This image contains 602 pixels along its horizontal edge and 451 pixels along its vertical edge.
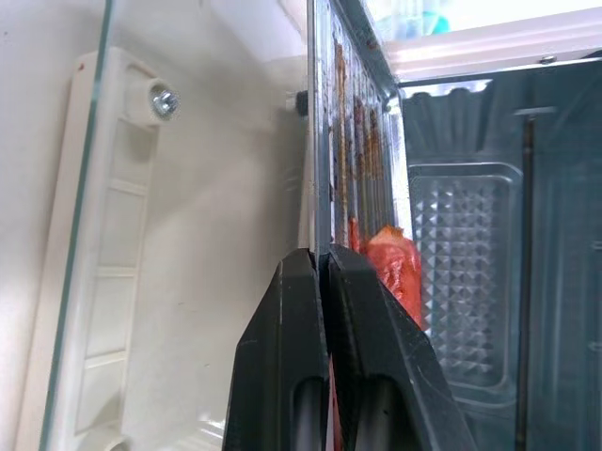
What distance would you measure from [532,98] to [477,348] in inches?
8.95

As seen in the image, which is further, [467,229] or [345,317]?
[467,229]

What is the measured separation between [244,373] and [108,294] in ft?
0.436

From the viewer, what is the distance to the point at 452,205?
1.186 feet

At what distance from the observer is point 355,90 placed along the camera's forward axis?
0.162m

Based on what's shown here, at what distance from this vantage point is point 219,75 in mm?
252

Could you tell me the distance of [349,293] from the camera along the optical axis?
0.071m

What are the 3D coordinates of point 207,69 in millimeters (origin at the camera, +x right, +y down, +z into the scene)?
(-57, -100, 241)

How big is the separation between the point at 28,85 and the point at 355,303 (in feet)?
0.501

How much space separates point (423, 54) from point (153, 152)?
179mm

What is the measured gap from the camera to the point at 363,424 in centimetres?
6.0

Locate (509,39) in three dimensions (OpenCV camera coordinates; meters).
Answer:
(0.130, -0.112, 0.223)

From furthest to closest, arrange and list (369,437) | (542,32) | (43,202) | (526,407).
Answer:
(526,407) → (542,32) → (43,202) → (369,437)

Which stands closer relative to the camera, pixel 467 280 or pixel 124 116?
pixel 124 116

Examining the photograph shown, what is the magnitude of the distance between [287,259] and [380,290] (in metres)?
0.025

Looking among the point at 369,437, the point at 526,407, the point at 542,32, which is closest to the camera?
the point at 369,437

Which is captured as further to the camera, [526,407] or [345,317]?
[526,407]

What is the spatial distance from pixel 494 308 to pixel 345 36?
29.4cm

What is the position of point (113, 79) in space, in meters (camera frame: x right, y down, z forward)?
(-0.079, -0.063, 0.161)

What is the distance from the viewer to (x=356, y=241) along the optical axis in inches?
5.66

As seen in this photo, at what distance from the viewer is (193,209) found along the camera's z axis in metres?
0.227

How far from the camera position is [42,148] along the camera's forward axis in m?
0.147

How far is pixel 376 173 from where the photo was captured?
179mm
